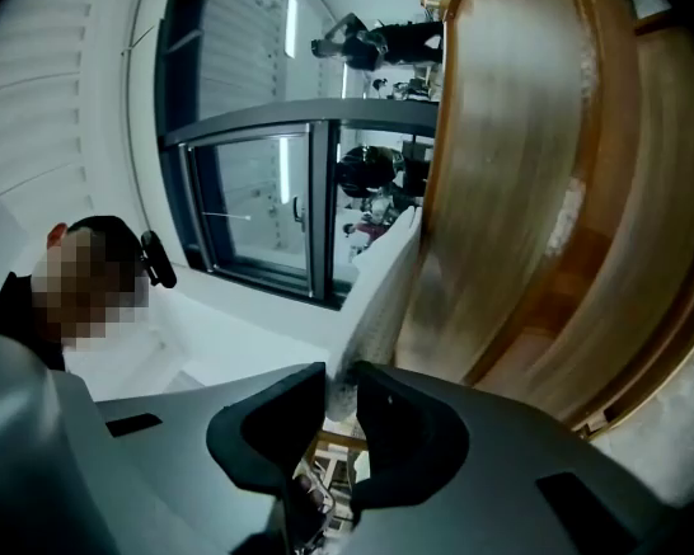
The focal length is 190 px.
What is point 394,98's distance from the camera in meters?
0.466

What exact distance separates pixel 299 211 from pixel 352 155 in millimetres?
350

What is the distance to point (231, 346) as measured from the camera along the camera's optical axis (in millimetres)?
1140

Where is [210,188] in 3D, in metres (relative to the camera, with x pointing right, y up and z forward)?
(-0.815, 0.530, 0.926)

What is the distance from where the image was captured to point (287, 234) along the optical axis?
1031 mm

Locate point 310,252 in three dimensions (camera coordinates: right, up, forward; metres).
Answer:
(-0.173, 0.122, 0.902)

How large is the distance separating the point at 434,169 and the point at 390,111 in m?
0.439

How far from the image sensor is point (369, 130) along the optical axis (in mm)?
650

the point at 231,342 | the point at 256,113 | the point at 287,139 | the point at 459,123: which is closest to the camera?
the point at 459,123

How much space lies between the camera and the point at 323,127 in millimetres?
591

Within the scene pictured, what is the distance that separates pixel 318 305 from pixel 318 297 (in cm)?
4.6

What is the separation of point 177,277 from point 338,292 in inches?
46.75

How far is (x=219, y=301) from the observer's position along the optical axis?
99.0cm

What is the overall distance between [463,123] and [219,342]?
5.270ft

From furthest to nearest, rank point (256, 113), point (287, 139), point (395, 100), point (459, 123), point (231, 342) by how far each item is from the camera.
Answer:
point (231, 342), point (287, 139), point (256, 113), point (395, 100), point (459, 123)

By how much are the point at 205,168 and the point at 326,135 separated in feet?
2.547

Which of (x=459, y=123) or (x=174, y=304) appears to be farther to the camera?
(x=174, y=304)

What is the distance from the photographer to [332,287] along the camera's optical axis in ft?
3.689

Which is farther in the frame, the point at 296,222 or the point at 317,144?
the point at 296,222

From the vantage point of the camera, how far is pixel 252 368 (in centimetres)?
126.2

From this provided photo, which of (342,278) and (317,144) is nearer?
(317,144)

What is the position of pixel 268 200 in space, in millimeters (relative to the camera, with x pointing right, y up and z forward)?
(-419, 418, 938)

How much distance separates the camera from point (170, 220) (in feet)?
3.151
